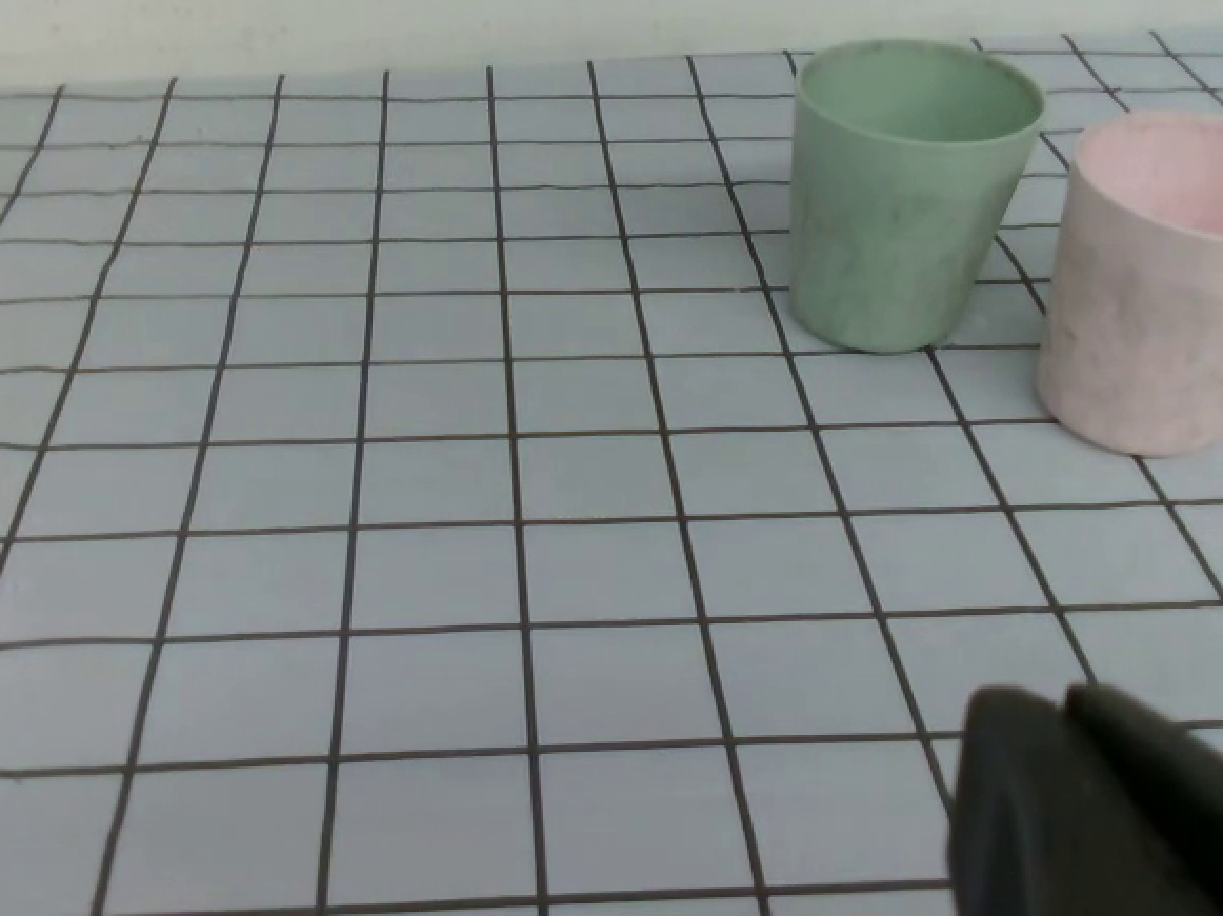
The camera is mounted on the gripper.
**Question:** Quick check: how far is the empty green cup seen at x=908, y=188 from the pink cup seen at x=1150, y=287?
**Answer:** 68mm

